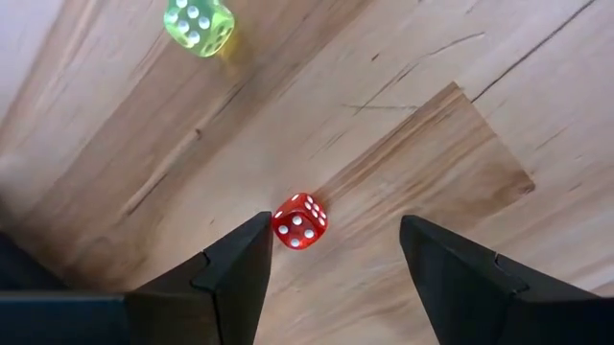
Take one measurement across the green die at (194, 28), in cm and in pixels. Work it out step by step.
Real size: about 1.8 cm
Edges: (166, 28), (233, 28)
Size in pixels = 233 - 166 = 67 px
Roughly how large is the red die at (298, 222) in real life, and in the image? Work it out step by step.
Real size: about 1.7 cm
Edges: (281, 240), (317, 204)
Size in pixels = sqrt((317 - 281)^2 + (240 - 204)^2) = 51 px
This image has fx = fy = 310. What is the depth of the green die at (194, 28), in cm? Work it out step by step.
Depth = focal length * real size / size in pixels = 310 * 1.8 / 67 = 8.3 cm
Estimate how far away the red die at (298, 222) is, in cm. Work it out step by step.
Depth = focal length * real size / size in pixels = 310 * 1.7 / 51 = 10.3 cm
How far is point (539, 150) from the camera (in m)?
0.092
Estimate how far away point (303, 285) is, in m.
0.125
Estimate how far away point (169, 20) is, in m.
0.086
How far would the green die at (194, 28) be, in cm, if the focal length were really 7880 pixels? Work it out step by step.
Depth = focal length * real size / size in pixels = 7880 * 1.8 / 67 = 211.7 cm
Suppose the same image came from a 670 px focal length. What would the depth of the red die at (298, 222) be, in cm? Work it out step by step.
Depth = focal length * real size / size in pixels = 670 * 1.7 / 51 = 22.3 cm
